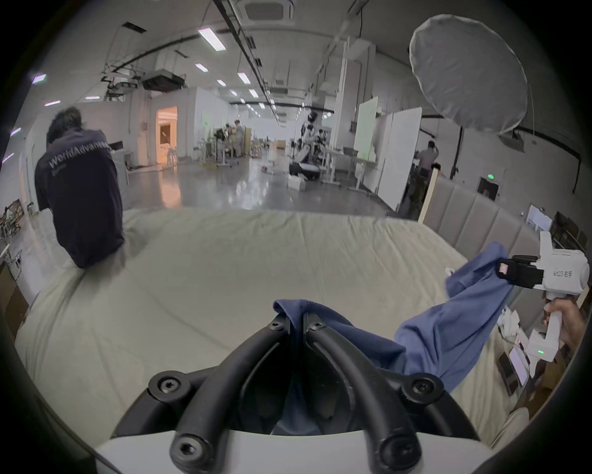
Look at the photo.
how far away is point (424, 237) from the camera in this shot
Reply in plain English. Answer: Close to 2.7 ft.
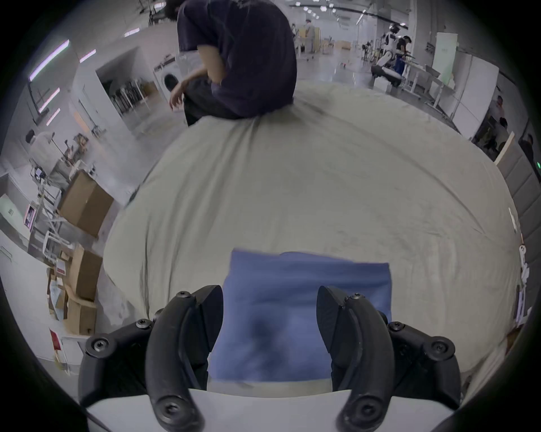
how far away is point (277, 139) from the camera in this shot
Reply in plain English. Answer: Close to 1.3 ft.
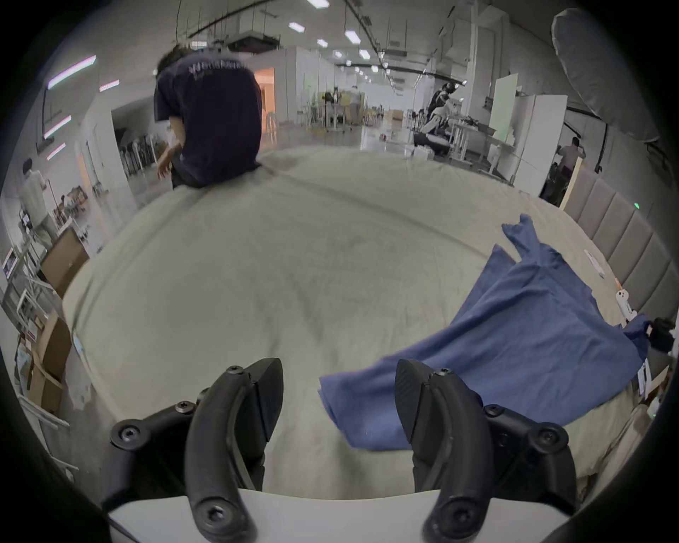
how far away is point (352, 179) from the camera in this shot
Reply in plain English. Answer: Close to 1.7 ft.
